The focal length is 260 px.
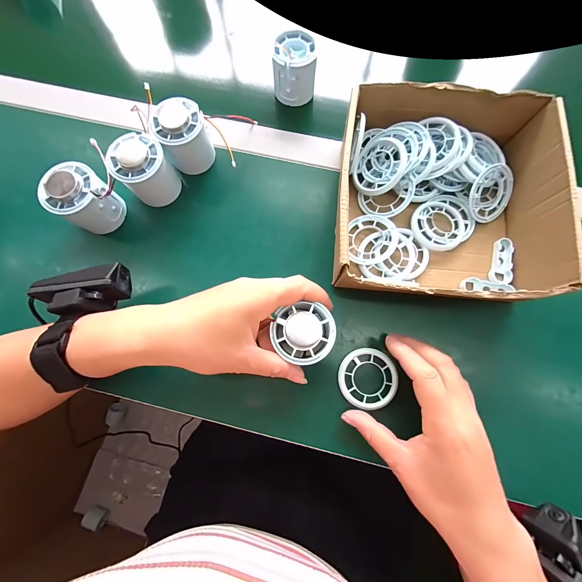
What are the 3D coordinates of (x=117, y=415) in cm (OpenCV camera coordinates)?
(-59.0, 42.5, 89.1)

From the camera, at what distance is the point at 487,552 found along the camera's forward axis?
0.17 metres

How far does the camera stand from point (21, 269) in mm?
292

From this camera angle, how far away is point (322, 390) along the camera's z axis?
0.26 meters

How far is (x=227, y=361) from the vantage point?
0.20 metres

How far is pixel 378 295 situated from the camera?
0.28 m

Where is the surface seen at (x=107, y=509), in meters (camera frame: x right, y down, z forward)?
(-0.592, 0.707, 0.846)

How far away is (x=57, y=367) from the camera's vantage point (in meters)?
0.19

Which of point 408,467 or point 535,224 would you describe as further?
point 535,224

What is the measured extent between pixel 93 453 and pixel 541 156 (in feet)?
4.23

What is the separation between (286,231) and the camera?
11.88 inches

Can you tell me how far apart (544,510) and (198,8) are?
1387 mm

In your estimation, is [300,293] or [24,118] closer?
[300,293]

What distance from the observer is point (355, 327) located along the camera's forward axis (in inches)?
10.77

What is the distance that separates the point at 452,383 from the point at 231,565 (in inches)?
8.26

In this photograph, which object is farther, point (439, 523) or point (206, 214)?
point (206, 214)

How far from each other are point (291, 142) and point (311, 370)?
29.2cm

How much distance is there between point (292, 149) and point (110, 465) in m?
1.11

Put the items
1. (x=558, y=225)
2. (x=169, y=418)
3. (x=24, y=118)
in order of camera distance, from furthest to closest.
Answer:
(x=169, y=418)
(x=24, y=118)
(x=558, y=225)

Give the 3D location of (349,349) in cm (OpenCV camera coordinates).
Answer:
(6.0, 6.0, 26.8)

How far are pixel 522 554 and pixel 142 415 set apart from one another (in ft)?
3.35

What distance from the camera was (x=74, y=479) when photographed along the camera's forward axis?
32.68 inches

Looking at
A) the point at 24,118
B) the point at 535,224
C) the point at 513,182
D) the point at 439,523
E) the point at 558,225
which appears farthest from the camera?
the point at 24,118
